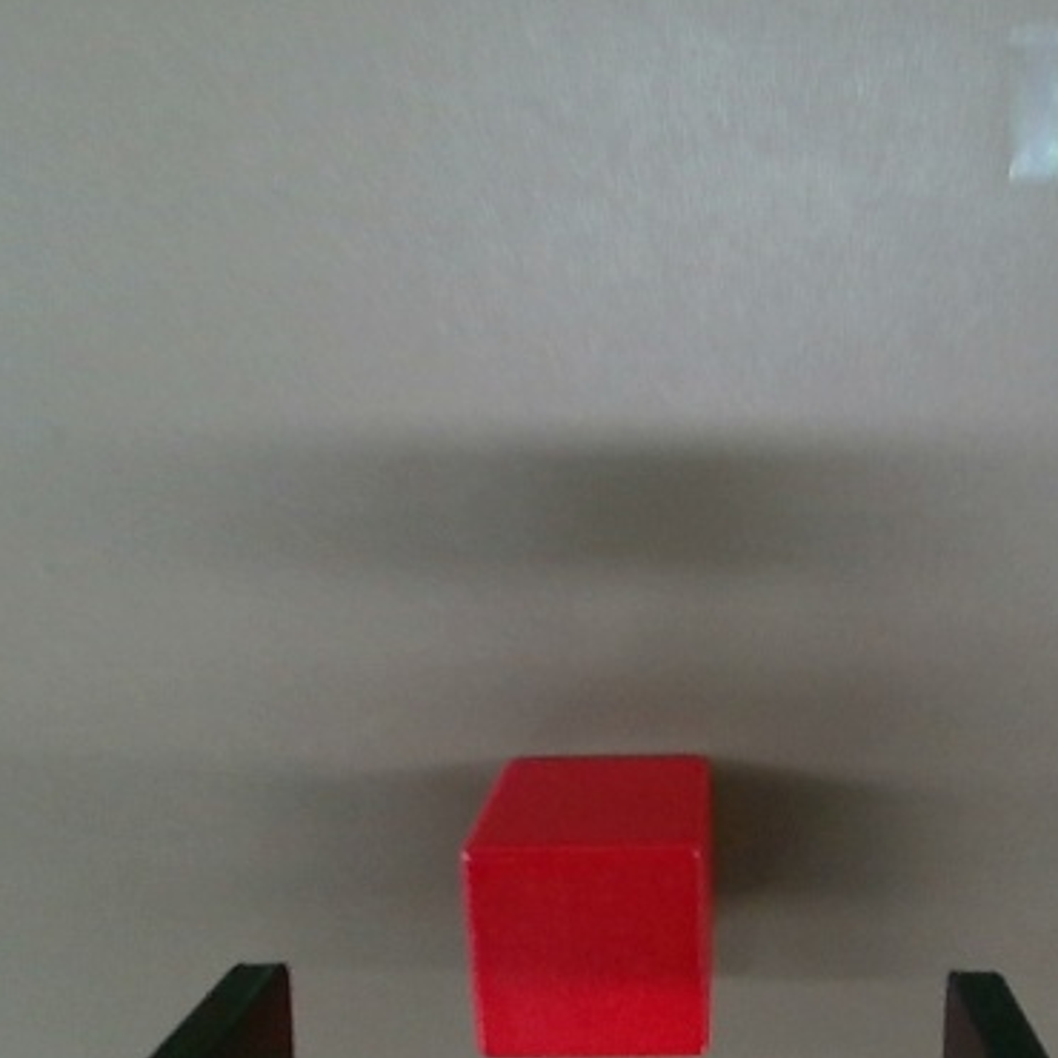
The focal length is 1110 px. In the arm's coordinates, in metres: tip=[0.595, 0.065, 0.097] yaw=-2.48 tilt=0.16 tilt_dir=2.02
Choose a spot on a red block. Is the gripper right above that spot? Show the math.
Red block: pixel (584, 862)
Where the gripper would land: (664, 729)
Gap right in the image: about -0.014 m
Gap up in the image: about -0.010 m
Image right, in the arm's axes = (cos(yaw), sin(yaw)) = (cos(-2.48), sin(-2.48)) = (-0.789, -0.614)
Image up, in the arm's axes = (-sin(yaw), cos(yaw)) = (0.614, -0.789)
Move = gap right * image right + gap up * image up = -0.014 * (-0.789, -0.614) + (-0.010) * (0.614, -0.789) = (0.005, 0.016) m
New position = tip + move = (0.595, 0.065) + (0.005, 0.016) = (0.600, 0.081) m
Length of the move = sqrt(0.005^2 + 0.016^2) = 0.017 m
Lined up (within 0.02 m)? 0.017 < 0.02, so yes
